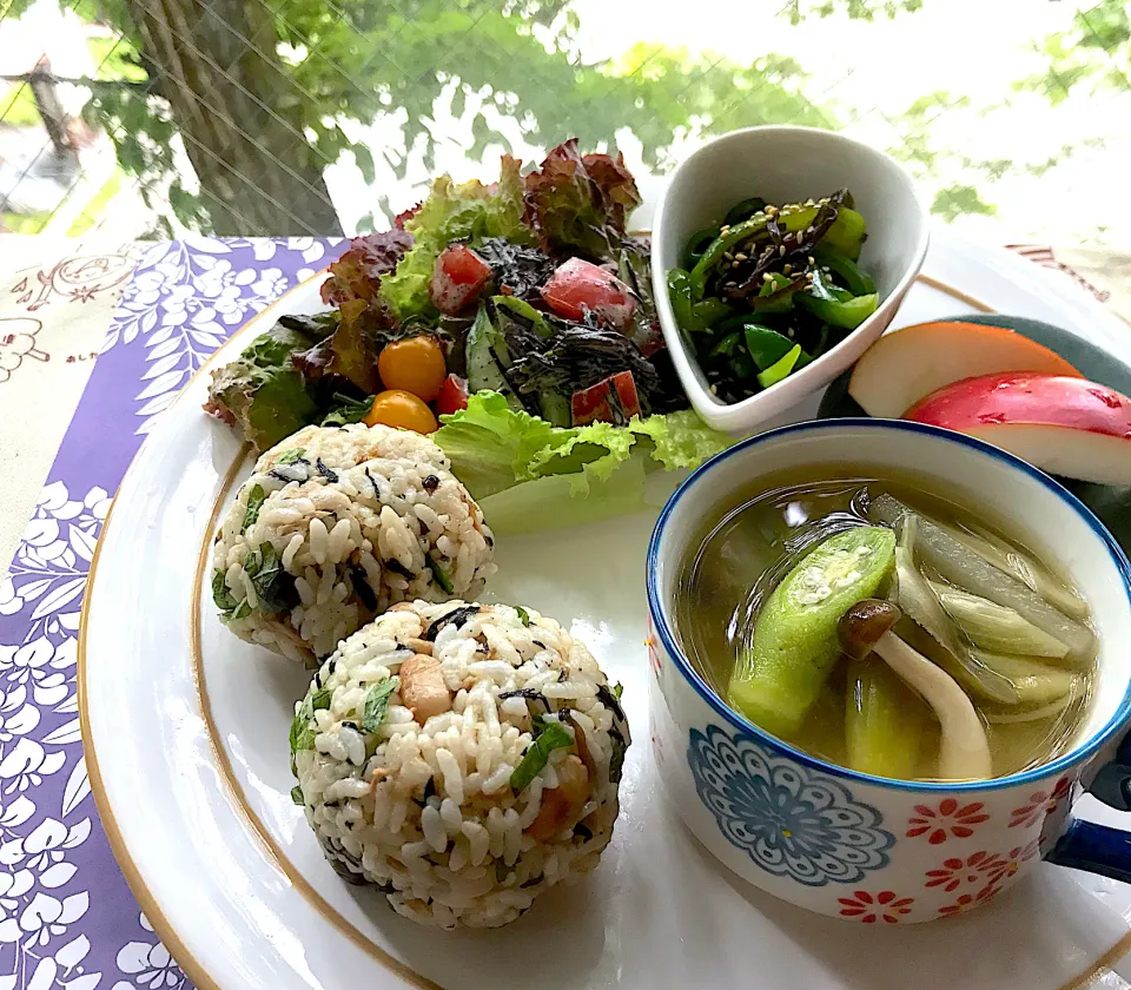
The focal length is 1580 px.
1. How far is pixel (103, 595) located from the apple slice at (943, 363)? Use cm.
19.8 centimetres
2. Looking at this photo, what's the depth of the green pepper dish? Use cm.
39.4 centimetres
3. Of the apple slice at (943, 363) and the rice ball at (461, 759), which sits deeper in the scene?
the apple slice
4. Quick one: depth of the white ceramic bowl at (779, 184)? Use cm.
42.3 centimetres
